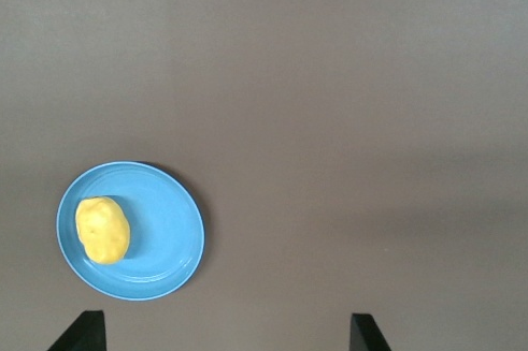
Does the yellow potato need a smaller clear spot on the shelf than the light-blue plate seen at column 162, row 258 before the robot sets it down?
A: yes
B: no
A
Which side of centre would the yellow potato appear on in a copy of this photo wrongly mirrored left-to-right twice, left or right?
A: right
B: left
B
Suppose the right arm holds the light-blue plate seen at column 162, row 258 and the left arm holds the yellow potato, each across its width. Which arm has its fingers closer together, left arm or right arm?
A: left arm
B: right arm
A
